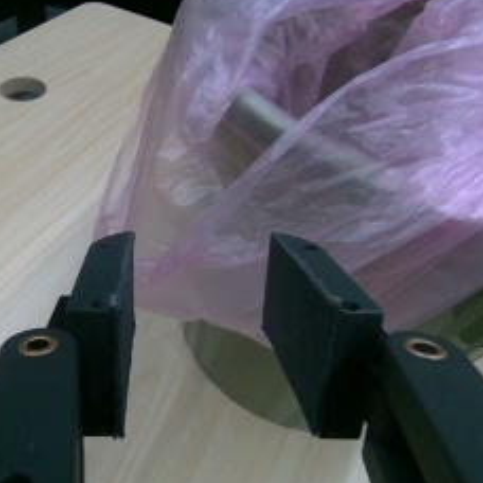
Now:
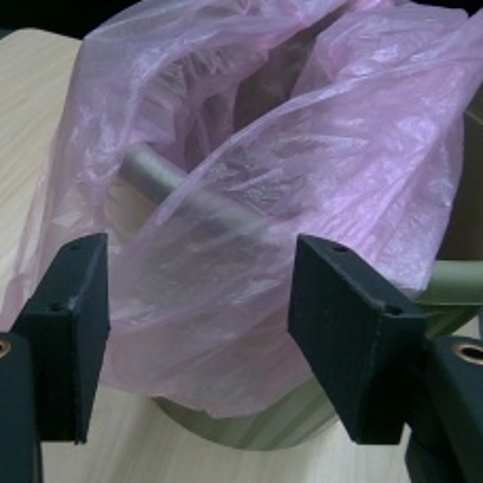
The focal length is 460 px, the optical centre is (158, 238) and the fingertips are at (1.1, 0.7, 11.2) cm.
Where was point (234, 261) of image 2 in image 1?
[345, 203]
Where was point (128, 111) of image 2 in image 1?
[245, 51]
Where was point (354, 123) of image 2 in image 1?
[480, 79]
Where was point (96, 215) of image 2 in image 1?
[201, 152]
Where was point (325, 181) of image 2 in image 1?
[451, 127]
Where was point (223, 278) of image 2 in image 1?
[332, 218]
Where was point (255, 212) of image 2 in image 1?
[372, 155]
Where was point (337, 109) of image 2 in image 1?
[461, 65]
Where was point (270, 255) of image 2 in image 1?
[385, 197]
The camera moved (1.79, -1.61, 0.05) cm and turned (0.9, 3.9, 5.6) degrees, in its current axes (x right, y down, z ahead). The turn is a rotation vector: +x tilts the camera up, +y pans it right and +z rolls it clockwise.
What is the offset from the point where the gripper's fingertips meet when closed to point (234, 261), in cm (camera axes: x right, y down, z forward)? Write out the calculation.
Same point in image 1: (345, 203)
Lens distortion: small
Without the rotation = (345, 203) rotated by (-0.9, -3.9, -5.6) degrees = (305, 195)
Disparity in x = 305 - 234 = 71 px
Pixels from centre = 305 - 158 = 147 px
Depth = (focal length * move right - pixels from centre * move ahead) / disparity = (460 * 1.79 - 147 * 0.05) / 71 = (823.4 - 7.35) / 71 = 816.05 / 71 = 11.5 cm
Right of the camera = (x - centre x) * depth / focal length = (234 - 158) * 11.5 / 460 = 1.9 cm
Down from the camera = (y - centre y) * depth / focal length = (261 - 238) * 11.5 / 460 = 0.6 cm
From the fingertips = (right, down, depth) - fingertips = (1.9, 0.6, 11.5) - (1.1, 0.7, 11.2) = (0.8, -0.1, 0.3) cm
Would the fingertips close on that exact spot? yes
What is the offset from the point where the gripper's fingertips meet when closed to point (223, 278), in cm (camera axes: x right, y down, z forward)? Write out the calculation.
Same point in image 1: (332, 218)
Lens distortion: small
Without the rotation = (332, 218) rotated by (-0.9, -3.9, -5.6) degrees = (295, 211)
Disparity in x = 295 - 223 = 72 px
Pixels from centre = 295 - 158 = 137 px
Depth = (focal length * move right - pixels from centre * move ahead) / disparity = (460 * 1.79 - 137 * 0.05) / 72 = (823.4 - 6.85) / 72 = 816.55 / 72 = 11.3 cm
Right of the camera = (x - centre x) * depth / focal length = (223 - 158) * 11.3 / 460 = 1.6 cm
Down from the camera = (y - centre y) * depth / focal length = (278 - 238) * 11.3 / 460 = 1.0 cm
From the fingertips = (right, down, depth) - fingertips = (1.6, 1.0, 11.3) - (1.1, 0.7, 11.2) = (0.5, 0.3, 0.1) cm
Would the fingertips close on that exact spot? yes
